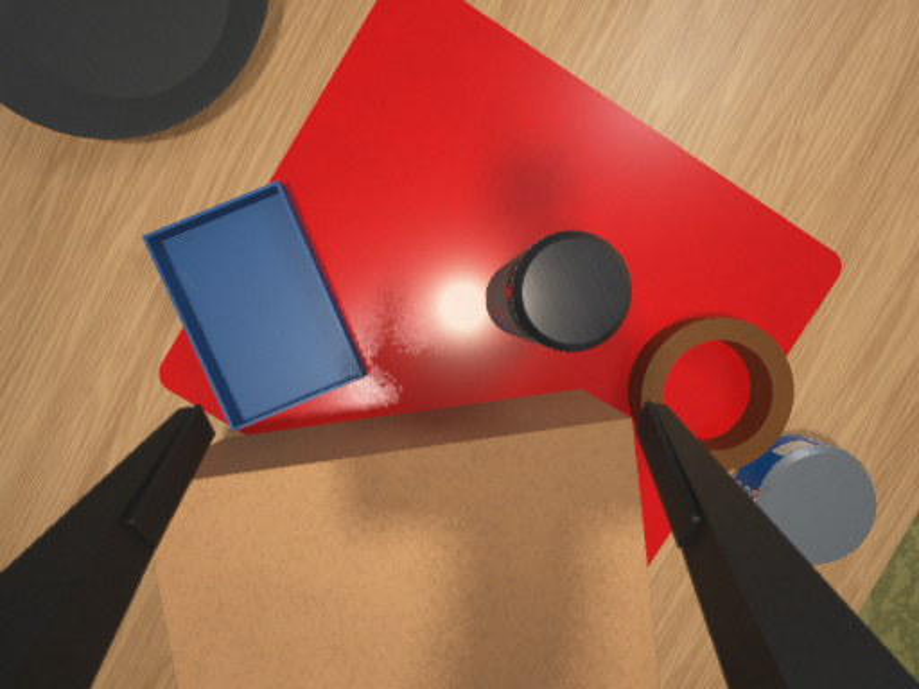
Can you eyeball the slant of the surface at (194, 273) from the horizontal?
around 0°
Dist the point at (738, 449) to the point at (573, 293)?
around 21 centimeters
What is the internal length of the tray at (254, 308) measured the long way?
around 13 centimeters
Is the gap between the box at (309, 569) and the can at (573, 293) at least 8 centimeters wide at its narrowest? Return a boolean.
false
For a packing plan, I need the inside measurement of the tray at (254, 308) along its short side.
around 9 centimeters
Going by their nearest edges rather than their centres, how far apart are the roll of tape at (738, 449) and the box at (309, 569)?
around 3 centimeters
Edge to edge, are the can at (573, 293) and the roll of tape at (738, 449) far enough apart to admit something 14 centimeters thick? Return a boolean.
false
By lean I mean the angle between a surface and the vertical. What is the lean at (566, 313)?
around 90°
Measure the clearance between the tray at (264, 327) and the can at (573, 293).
around 9 centimeters
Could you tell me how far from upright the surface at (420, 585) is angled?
around 90°
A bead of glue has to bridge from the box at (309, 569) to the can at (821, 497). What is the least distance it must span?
around 10 centimeters
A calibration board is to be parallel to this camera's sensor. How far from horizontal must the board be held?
around 5°
